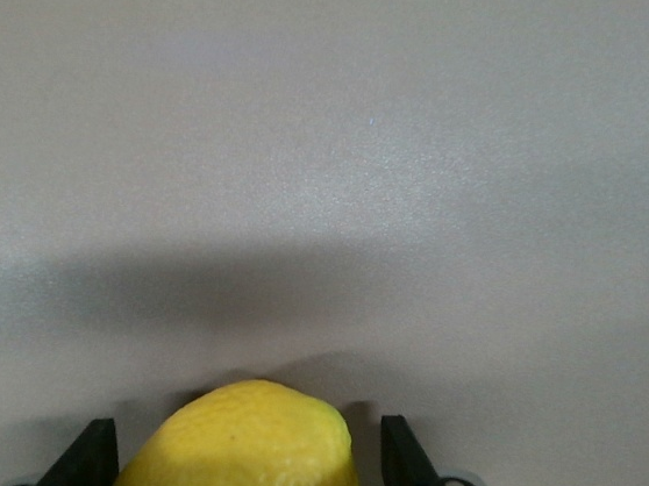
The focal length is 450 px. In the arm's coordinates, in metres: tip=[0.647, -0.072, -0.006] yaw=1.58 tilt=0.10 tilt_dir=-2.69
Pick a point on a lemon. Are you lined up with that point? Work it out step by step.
Lemon: pixel (251, 461)
Going straight down, the gripper lands at: (250, 423)
Error right in the image: about 0.005 m
Error up in the image: about 0.007 m (measured parallel to the ground, though from here the point appears below the landing spot)
Image right, in the arm's axes = (cos(yaw), sin(yaw)) = (cos(1.58), sin(1.58)) = (-0.009, 1.000)
Image up, in the arm's axes = (-sin(yaw), cos(yaw)) = (-1.000, -0.009)
Move = error right * image right + error up * image up = 0.005 * (-0.009, 1.000) + 0.007 * (-1.000, -0.009) = (-0.007, 0.005) m
New position = tip + move = (0.647, -0.072) + (-0.007, 0.005) = (0.640, -0.067) m
Distance to move = sqrt((-0.007)^2 + 0.005^2) = 0.009 m
Lined up (within 0.02 m)? 0.009 < 0.02, so yes
